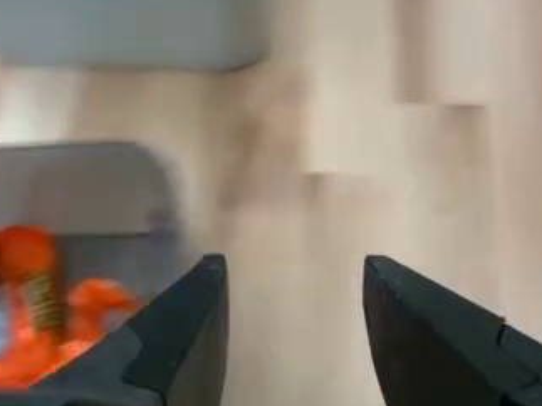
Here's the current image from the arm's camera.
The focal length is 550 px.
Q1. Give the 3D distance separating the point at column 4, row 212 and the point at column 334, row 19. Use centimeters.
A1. 20.4 cm

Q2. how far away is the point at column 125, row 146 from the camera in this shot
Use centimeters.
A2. 19.4 cm

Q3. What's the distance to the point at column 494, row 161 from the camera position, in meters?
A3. 0.271 m

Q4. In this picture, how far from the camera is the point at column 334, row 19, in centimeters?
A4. 30.8 cm

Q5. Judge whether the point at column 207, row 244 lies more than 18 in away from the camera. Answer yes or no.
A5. No

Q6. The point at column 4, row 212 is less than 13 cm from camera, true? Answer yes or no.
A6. No

